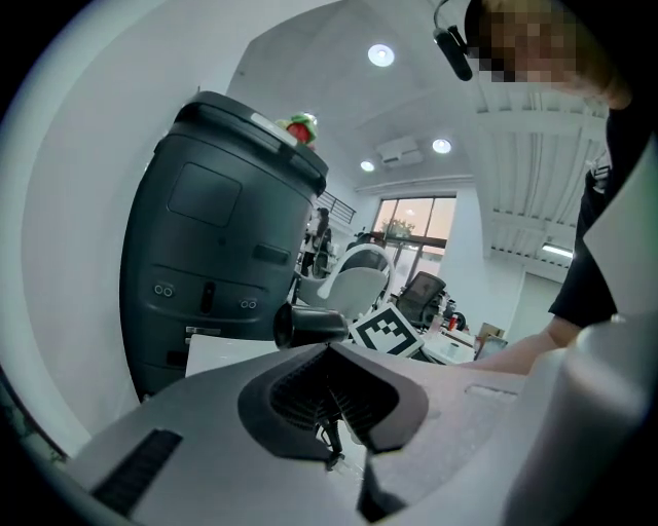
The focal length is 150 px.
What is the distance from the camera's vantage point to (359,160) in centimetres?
541.0

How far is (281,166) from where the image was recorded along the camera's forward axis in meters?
0.393

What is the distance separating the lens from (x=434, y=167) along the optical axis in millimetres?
4112

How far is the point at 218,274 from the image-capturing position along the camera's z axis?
35.8cm

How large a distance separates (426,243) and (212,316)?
5.745 meters

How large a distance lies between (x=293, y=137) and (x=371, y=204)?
22.481 ft

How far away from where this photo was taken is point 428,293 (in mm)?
1512

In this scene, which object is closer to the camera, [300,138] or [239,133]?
[239,133]

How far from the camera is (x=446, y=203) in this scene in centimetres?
433.0

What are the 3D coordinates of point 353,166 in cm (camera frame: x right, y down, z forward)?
(99.6, -403.0, 579.9)

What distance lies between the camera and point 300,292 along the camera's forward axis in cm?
77.2

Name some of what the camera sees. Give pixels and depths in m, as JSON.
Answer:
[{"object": "dryer", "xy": [308, 326], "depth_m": 0.213}]

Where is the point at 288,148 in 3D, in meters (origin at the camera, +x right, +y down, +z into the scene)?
(-0.106, -0.302, 0.345)

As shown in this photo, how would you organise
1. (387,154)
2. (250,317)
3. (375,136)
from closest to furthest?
(250,317)
(375,136)
(387,154)

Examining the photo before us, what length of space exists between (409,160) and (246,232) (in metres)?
6.040

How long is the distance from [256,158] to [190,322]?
0.476 metres

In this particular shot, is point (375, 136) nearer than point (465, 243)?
No

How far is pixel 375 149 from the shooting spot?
4.543 m
